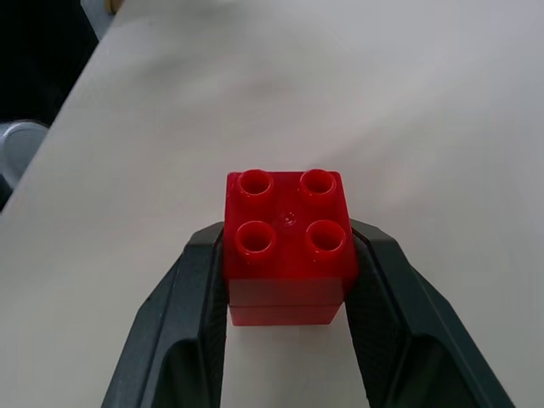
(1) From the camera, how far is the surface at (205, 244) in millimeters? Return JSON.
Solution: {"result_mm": 74}
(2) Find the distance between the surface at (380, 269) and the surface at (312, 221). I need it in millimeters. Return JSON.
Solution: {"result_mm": 20}
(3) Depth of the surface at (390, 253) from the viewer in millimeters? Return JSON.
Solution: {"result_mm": 71}
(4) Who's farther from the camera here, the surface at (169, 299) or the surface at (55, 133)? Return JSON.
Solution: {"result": "surface at (55, 133)"}
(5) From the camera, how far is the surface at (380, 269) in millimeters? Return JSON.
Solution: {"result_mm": 68}
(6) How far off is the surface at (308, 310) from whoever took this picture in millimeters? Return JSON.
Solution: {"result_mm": 89}
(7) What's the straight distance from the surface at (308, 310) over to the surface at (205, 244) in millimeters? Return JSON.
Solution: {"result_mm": 35}
